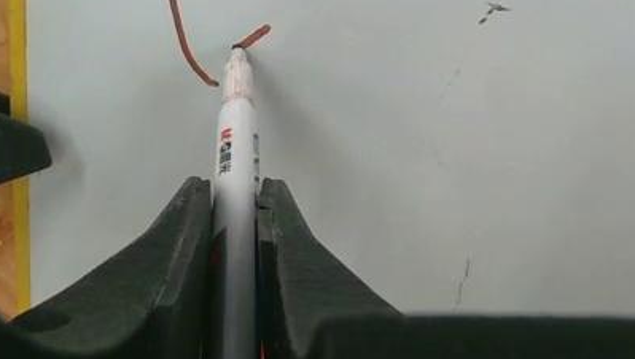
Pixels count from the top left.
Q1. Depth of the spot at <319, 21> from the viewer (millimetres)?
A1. Around 184 millimetres

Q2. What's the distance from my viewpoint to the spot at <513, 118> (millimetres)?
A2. Around 190 millimetres

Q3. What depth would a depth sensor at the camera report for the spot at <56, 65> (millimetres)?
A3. Around 208 millimetres

